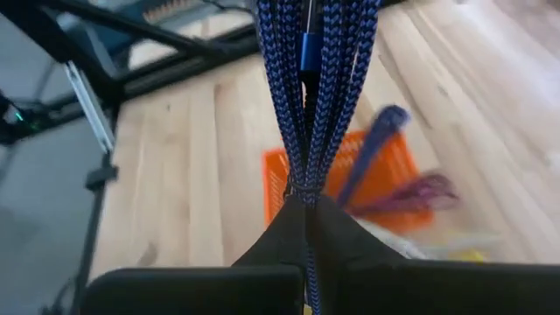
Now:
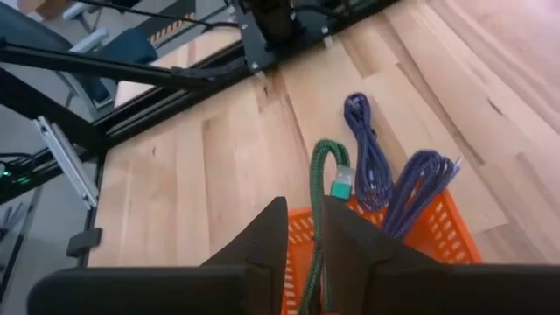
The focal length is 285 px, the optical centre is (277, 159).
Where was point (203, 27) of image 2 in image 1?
[216, 8]
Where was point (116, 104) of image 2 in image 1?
[132, 64]
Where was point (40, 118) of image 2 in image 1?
[70, 63]
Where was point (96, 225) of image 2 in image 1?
[113, 164]
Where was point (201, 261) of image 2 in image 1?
[211, 190]
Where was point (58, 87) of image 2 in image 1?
[35, 53]
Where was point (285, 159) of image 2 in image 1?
hidden
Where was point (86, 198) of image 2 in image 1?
[103, 141]
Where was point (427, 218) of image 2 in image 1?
[388, 159]
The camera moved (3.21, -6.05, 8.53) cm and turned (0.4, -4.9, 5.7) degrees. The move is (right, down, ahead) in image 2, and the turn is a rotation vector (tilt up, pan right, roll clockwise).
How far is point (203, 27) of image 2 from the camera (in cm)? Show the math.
In image 1: (216, 8)
Lens distortion: small
Without the rotation = (216, 8) rotated by (-0.4, 4.9, -5.7) degrees = (227, 18)
Disparity in x = 227 − 203 = 24 px
Pixels from centre = 227 − 277 = -50 px
Depth = (focal length × move right − pixels from centre × move ahead) / disparity = (285 × 3.21 − (-50) × 8.53) / 24 = (914.85 − (-426.5)) / 24 = 1341.35 / 24 = 55.9 cm
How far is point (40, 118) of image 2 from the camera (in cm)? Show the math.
In image 1: (70, 63)
Lens distortion: small
Without the rotation = (70, 63) rotated by (-0.4, 4.9, -5.7) degrees = (98, 89)
Disparity in x = 98 − 40 = 58 px
Pixels from centre = 98 − 277 = -179 px
Depth = (focal length × move right − pixels from centre × move ahead) / disparity = (285 × 3.21 − (-179) × 8.53) / 58 = (914.85 − (-1526.87)) / 58 = 2441.72 / 58 = 42.1 cm
